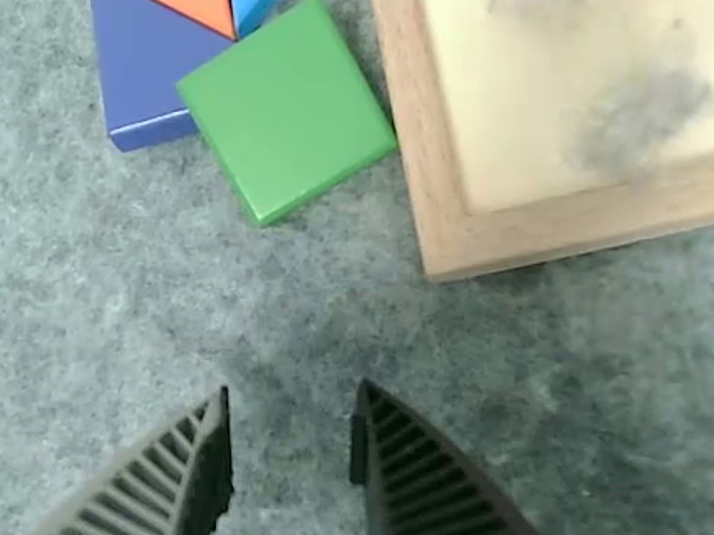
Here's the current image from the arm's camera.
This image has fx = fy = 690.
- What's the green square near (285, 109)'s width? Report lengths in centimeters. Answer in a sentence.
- Measured across, the green square near (285, 109) comes to 3.4 centimeters.
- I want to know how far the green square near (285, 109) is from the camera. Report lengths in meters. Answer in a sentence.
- Measured from the camera, the green square near (285, 109) is 0.143 meters away.
